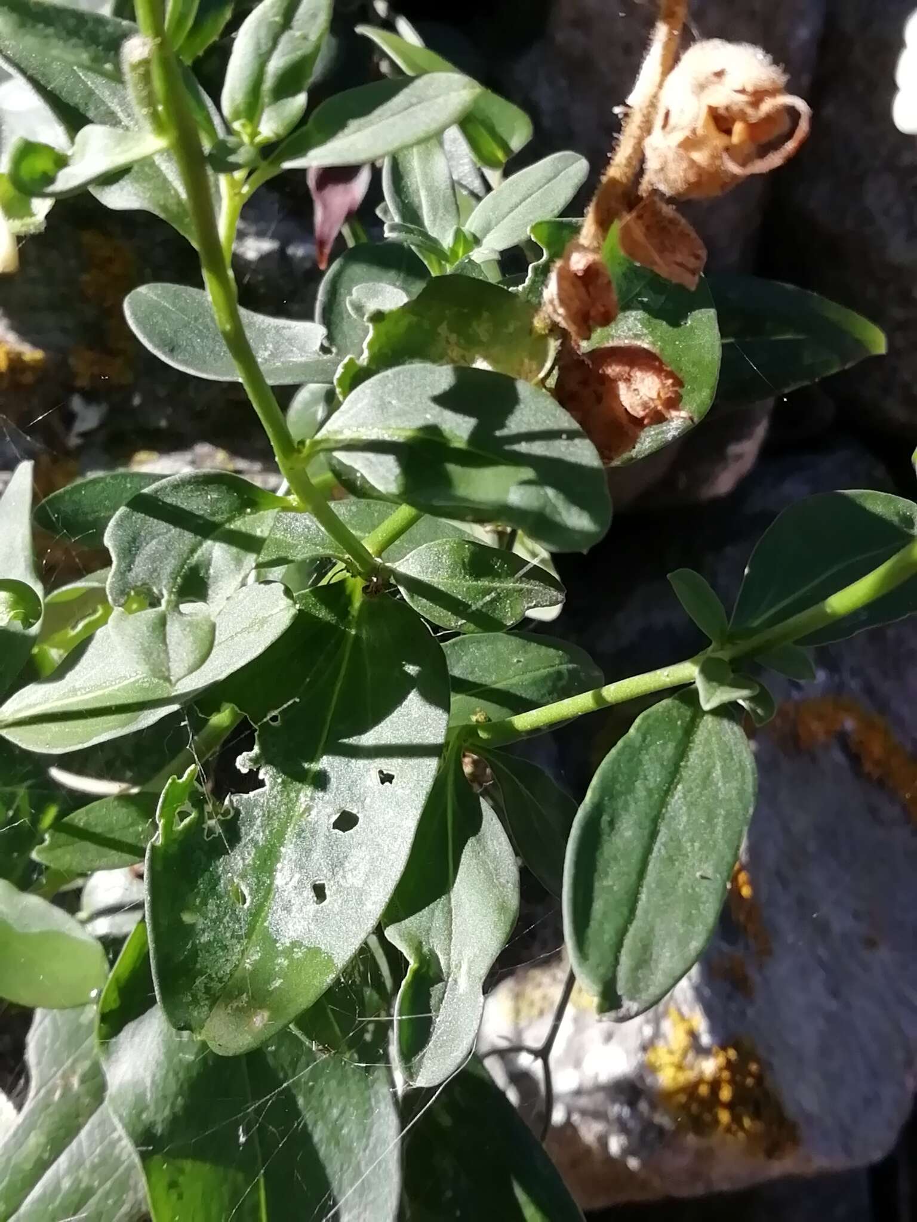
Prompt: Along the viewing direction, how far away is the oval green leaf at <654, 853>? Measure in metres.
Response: 0.130m

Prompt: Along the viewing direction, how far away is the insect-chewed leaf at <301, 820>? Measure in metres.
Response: 0.132m

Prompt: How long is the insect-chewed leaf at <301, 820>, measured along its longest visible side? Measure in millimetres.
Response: 52mm

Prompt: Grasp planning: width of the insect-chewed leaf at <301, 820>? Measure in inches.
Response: 1.1in

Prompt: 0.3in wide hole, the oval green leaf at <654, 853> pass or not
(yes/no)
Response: no

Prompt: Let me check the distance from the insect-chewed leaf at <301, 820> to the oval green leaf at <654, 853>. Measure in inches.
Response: 1.5in

